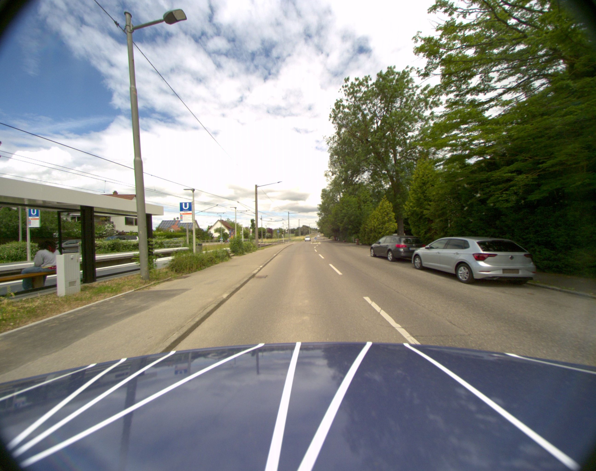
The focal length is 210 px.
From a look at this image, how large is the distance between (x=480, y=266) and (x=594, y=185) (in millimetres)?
3775

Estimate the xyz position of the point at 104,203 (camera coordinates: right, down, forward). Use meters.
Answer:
(-6.35, -1.11, 6.84)

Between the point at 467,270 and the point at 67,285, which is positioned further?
the point at 467,270

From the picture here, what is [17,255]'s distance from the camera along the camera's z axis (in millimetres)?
13372

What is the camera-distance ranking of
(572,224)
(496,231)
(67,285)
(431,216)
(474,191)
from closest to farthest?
(67,285), (572,224), (496,231), (474,191), (431,216)

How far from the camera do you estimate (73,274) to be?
550cm

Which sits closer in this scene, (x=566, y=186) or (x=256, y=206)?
(x=566, y=186)

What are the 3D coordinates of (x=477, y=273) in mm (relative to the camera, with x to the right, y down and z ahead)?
(5047, 995, 5912)

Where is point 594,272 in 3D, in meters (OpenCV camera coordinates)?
(8.86, 1.03, 6.28)

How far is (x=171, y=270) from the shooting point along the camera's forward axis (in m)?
8.92

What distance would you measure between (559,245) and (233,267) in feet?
43.1

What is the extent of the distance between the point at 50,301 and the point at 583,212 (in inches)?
629

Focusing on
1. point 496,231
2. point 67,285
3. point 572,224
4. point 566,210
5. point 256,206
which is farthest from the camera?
point 256,206

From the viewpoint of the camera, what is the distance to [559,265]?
23.3 feet

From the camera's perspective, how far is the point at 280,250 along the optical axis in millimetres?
23311

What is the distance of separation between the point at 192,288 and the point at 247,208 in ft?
76.8

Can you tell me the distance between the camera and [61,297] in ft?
17.2

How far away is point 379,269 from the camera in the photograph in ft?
31.6

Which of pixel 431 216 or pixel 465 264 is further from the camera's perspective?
pixel 431 216

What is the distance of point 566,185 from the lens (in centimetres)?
614

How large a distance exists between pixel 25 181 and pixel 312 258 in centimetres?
4539

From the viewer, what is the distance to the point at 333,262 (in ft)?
40.7

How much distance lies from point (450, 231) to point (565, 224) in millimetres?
5443
